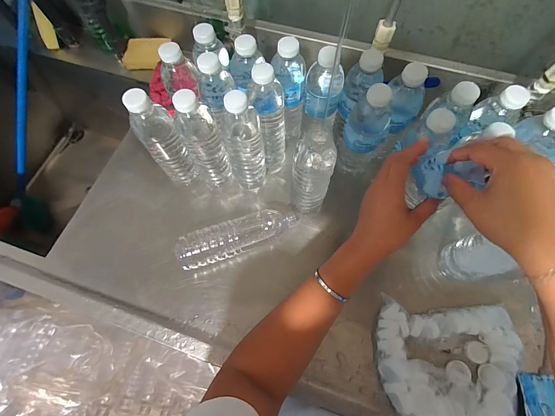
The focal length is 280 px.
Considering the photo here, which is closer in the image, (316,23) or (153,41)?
(316,23)

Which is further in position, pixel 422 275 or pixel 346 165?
pixel 346 165

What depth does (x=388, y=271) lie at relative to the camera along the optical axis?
482 millimetres

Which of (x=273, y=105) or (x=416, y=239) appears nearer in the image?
(x=273, y=105)

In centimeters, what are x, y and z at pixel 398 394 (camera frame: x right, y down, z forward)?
(16.9, 25.9, 38.6)

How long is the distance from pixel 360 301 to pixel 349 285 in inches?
6.75

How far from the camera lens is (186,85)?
1.418 feet

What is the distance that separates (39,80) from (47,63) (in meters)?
0.061

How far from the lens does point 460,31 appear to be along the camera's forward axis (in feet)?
1.759

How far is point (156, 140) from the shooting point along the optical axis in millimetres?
421

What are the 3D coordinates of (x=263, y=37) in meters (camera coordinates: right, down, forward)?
(-0.029, -0.357, 0.578)

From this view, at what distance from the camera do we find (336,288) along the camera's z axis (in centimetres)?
32.7

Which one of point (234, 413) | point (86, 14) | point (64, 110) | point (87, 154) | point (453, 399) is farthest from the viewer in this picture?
point (87, 154)

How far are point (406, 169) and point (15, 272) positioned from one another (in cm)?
64.3

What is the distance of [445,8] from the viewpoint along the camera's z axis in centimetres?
50.9

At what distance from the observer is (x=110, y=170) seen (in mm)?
519

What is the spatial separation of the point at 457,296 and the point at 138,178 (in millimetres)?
609

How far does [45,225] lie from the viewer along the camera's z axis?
972mm

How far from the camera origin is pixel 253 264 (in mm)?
474

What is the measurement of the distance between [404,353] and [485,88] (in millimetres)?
497

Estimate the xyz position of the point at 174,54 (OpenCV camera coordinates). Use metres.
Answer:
(-0.151, -0.225, 0.406)

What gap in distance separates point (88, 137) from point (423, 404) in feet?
4.383

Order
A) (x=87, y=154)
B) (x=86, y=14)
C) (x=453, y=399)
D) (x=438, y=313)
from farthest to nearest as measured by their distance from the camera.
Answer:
(x=87, y=154), (x=86, y=14), (x=438, y=313), (x=453, y=399)
